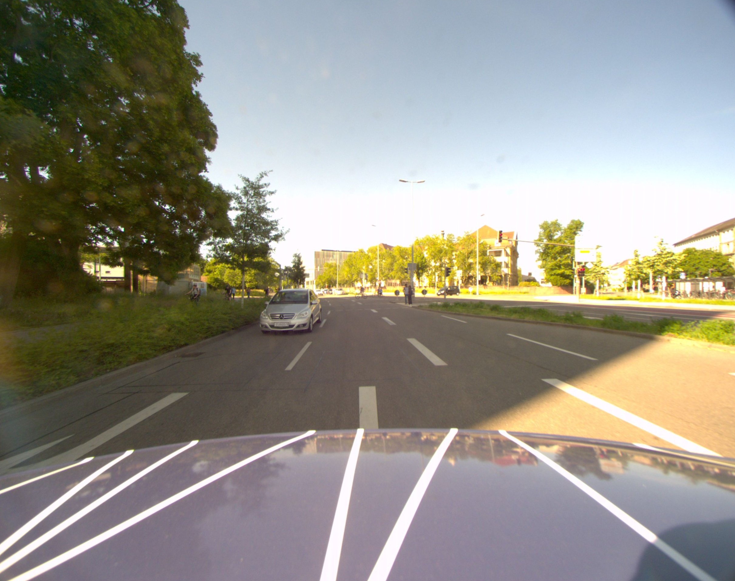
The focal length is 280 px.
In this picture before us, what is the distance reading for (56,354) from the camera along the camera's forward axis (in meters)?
4.59

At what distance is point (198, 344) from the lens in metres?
7.74

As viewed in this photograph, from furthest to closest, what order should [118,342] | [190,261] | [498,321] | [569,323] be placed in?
[190,261], [498,321], [569,323], [118,342]

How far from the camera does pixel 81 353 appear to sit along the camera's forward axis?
5288 millimetres

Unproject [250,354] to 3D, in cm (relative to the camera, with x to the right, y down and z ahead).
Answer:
(-312, 170, 724)

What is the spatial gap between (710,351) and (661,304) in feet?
62.6

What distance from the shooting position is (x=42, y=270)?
17776mm

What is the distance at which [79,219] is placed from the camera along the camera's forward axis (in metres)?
10.3

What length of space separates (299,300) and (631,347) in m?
11.0

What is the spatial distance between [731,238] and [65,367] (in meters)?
132

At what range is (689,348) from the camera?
653 cm

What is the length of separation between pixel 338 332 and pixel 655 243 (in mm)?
30255

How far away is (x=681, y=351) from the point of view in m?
6.47

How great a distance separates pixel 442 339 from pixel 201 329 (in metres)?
7.53

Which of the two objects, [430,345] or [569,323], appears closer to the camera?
[430,345]

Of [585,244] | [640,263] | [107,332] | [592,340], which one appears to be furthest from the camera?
[640,263]

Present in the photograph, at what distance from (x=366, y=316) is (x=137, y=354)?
1087 centimetres

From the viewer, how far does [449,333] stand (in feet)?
31.2

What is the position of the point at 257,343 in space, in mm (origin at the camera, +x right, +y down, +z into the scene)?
(-3535, 1691, 8741)

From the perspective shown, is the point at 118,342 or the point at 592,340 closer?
the point at 118,342

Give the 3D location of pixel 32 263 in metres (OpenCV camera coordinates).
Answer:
(-20.88, -1.70, 16.72)

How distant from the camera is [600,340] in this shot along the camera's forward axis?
25.8 feet

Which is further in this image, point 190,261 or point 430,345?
point 190,261
